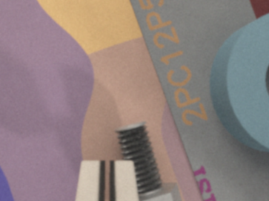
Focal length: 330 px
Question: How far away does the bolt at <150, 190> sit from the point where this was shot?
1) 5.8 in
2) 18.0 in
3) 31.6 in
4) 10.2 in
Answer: 1

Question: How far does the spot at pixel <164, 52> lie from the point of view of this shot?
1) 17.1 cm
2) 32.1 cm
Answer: 1

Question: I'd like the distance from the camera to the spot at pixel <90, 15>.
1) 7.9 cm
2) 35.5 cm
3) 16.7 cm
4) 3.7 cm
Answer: 3

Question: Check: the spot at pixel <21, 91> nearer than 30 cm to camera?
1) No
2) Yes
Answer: 2

